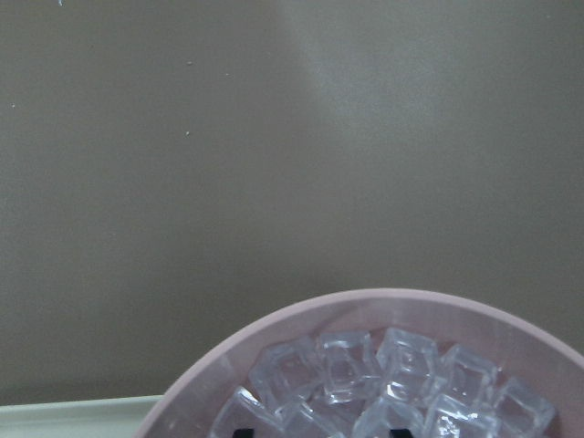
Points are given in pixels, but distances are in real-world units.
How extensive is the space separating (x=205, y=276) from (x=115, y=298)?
0.05 meters

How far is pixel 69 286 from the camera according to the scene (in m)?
0.25

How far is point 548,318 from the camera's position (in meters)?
0.25

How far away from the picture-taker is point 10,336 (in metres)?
0.24

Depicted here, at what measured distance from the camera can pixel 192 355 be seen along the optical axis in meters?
0.24

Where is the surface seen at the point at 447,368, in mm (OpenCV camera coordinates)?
(64, 60, 174)

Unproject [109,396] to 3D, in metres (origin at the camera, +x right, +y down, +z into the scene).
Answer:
(-0.100, 0.096, 0.233)

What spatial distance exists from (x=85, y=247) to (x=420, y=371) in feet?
0.67

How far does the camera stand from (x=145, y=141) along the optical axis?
0.935 feet

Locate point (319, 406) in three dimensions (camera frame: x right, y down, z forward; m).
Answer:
(0.011, 0.076, 0.175)

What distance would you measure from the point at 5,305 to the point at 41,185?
77mm

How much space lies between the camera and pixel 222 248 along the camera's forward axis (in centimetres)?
26.2

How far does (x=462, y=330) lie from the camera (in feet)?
0.53

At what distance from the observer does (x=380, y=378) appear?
17.8 centimetres

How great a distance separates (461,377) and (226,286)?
0.452 ft

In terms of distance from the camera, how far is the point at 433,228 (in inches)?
10.49

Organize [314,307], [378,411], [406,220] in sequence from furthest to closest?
1. [406,220]
2. [378,411]
3. [314,307]

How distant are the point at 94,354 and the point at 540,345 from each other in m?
0.22

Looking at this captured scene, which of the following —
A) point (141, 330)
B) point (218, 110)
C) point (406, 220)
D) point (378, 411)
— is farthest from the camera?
point (218, 110)

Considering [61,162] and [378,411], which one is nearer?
[378,411]

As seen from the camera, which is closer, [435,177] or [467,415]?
[467,415]

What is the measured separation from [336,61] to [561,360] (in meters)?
0.24

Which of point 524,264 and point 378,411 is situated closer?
point 378,411
